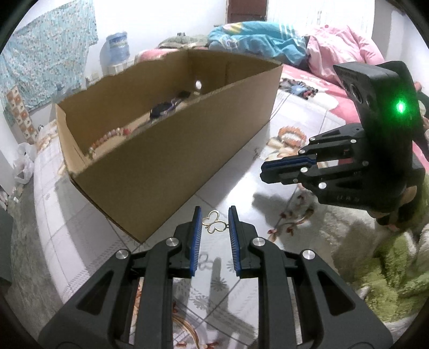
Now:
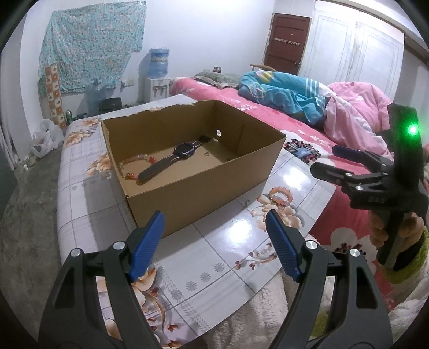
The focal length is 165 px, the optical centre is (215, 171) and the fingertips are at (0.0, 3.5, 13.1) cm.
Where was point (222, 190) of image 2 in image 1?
[221, 136]
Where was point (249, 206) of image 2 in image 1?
[261, 154]
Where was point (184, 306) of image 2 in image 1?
[218, 315]
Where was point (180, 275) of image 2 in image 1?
[200, 272]
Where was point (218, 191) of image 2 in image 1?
[216, 137]
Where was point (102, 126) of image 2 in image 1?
[57, 110]
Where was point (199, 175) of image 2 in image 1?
[184, 111]
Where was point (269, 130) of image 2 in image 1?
[259, 63]
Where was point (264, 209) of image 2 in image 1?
[279, 154]
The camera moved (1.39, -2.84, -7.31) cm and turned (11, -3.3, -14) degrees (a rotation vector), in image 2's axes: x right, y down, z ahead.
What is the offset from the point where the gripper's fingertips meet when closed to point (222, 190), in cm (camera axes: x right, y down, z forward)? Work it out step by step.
In image 1: (221, 136)
Lens distortion: small
Without the rotation = (221, 136) rotated by (-11, 3.3, 14) degrees = (235, 171)
Disparity in y = 171 - 190 = -19 px
Pixels from centre = 171 - 171 = 0 px
Depth = (focal length · move down - pixels from centre · move ahead) / disparity = (165 · (-2.84) - 0 · (-7.31)) / (-19) = (-468.6 - 0) / (-19) = -468.6 / (-19) = 24.7 cm
Right of the camera ≈ 1.0 cm
Down from the camera ≈ 3.0 cm
Offset = (right, down, depth) - fingertips = (1.0, 3.0, 24.7) - (0.0, 3.5, 13.1) = (1.0, -0.5, 11.6) cm
Between the fingers? no
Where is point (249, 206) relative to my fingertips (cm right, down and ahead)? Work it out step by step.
In image 1: (261, 154)
Lens distortion: small
Without the rotation = (261, 154) rotated by (-11, 3.3, 14) degrees = (271, 199)
Disparity in x = 271 - 249 = 22 px
Pixels from centre = 271 - 215 = 56 px
Depth = (focal length · move right - pixels from centre · move ahead) / disparity = (165 · 1.39 - 56 · (-7.31)) / 22 = (229.35 - (-409.36)) / 22 = 638.71 / 22 = 29.0 cm
Right of the camera ≈ 6.1 cm
Down from the camera ≈ 6.4 cm
Offset = (right, down, depth) - fingertips = (6.1, 6.4, 29.0) - (0.0, 3.5, 13.1) = (6.1, 2.9, 15.9) cm
Between the fingers? no
